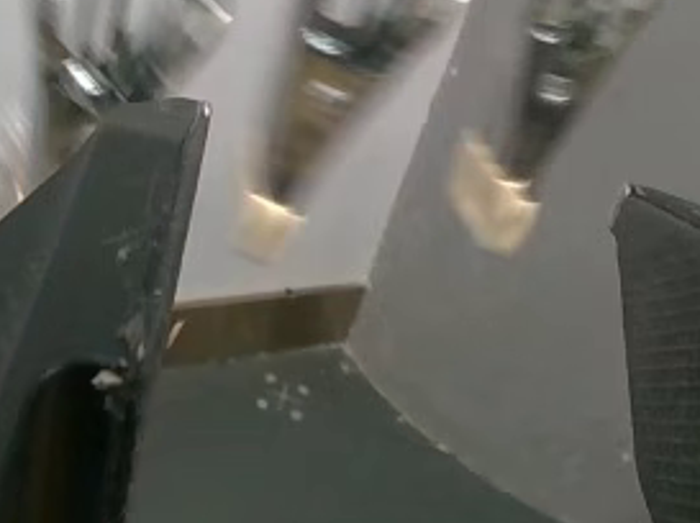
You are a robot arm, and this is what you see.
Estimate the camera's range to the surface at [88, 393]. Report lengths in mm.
66 millimetres from the camera.
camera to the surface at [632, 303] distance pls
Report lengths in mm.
Depth: 101 millimetres.
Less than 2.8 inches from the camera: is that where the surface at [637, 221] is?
no
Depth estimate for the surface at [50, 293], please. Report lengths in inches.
Maybe 2.7 inches.
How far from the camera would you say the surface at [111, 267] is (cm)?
Approximately 7.0 centimetres.
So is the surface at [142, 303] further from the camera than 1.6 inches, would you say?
yes
